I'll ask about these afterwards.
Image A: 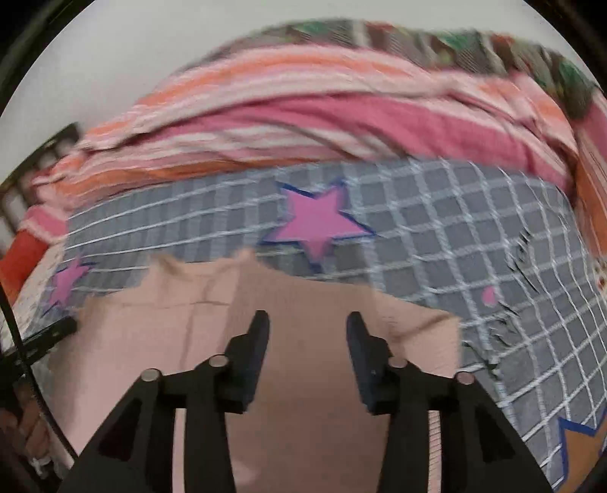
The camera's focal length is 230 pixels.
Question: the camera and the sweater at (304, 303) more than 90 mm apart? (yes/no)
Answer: yes

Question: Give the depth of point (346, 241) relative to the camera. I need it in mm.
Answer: 242

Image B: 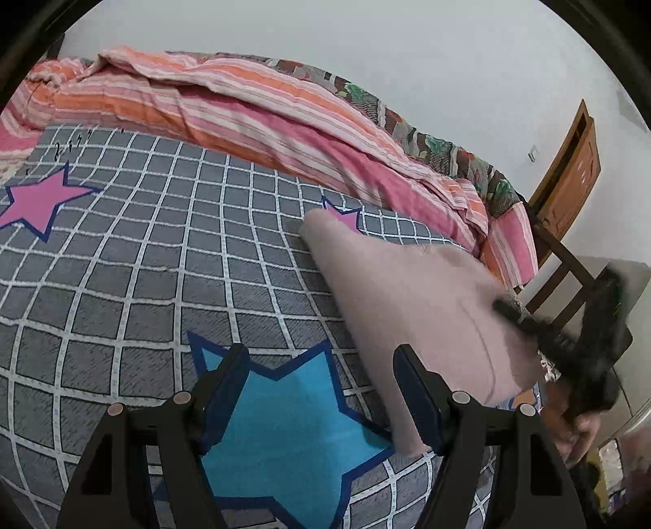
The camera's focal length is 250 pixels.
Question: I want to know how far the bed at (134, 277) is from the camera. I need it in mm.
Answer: 158

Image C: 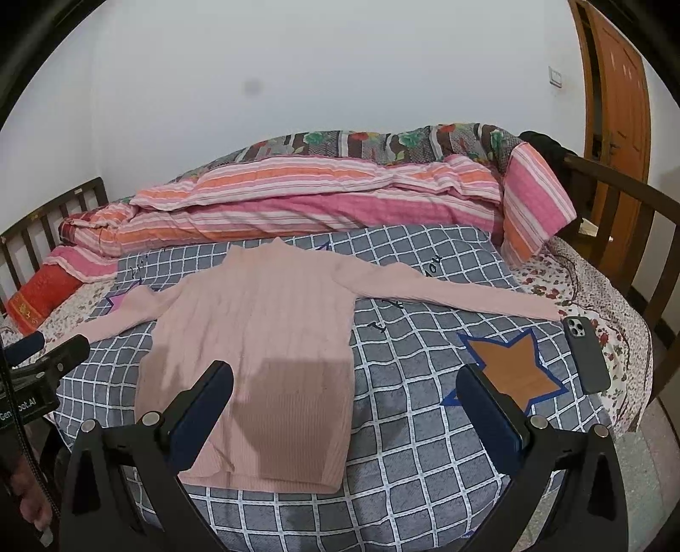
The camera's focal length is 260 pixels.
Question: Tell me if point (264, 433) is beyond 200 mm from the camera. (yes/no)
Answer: yes

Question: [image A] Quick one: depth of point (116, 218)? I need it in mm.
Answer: 319

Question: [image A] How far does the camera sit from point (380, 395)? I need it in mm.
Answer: 68

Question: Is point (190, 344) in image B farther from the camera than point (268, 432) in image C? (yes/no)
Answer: no

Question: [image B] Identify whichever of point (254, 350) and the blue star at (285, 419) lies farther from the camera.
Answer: point (254, 350)

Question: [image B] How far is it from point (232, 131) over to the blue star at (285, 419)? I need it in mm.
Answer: 421

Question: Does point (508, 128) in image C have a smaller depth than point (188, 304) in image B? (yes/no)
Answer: no

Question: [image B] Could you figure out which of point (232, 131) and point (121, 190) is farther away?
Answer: point (232, 131)

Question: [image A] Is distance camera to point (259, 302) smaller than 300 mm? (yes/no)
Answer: yes

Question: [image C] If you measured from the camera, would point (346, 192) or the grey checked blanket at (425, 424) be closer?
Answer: grey checked blanket at (425, 424)

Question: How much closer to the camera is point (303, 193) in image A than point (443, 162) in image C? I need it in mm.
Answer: 335

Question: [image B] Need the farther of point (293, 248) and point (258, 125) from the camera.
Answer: point (258, 125)

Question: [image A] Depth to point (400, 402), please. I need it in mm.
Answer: 58

